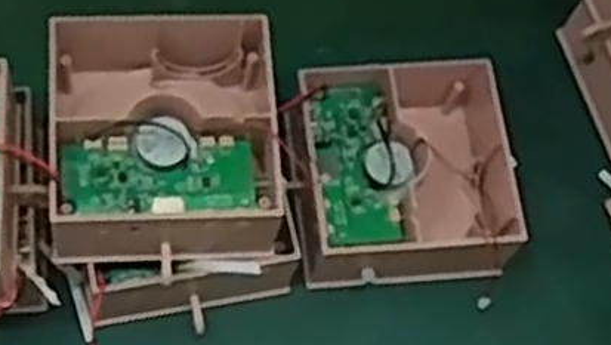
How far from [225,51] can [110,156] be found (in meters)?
0.08

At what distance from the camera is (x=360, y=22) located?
0.69 metres

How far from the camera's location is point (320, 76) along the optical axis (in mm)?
557

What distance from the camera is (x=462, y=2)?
2.214 ft

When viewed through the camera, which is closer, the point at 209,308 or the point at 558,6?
the point at 209,308

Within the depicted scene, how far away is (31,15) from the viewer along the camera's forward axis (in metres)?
0.70

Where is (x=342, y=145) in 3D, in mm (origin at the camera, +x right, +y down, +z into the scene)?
(18, -13, 549)

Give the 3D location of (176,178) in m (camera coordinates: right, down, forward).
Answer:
(-0.057, 0.002, 0.473)

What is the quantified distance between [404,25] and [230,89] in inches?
7.73

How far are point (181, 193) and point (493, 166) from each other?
0.17m

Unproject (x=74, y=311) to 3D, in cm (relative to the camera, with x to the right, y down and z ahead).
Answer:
(-11.2, 6.8, 51.5)

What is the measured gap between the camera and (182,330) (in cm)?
51.8

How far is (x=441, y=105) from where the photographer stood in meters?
0.59

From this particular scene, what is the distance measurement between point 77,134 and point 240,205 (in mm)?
78

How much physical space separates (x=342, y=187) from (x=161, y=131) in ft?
0.35

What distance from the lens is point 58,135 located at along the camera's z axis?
466 millimetres

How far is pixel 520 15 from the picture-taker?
2.124 ft

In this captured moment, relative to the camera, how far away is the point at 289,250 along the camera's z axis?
0.51 meters
